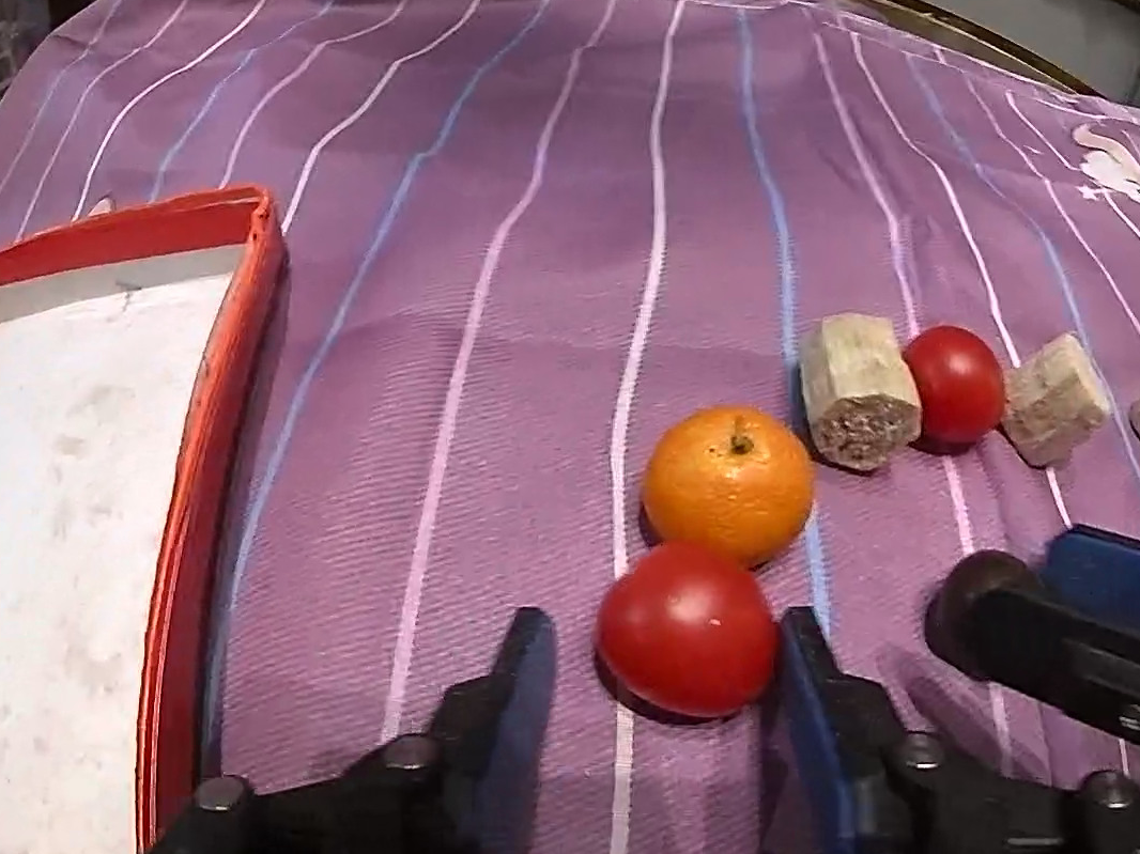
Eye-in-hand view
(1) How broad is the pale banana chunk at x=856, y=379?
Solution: About 1.1 inches
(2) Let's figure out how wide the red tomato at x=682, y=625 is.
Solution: About 1.3 inches
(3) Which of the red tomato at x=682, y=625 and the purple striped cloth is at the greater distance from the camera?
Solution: The purple striped cloth
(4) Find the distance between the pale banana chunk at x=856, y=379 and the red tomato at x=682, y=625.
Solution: About 2.9 inches
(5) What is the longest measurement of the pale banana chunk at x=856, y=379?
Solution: About 1.6 inches
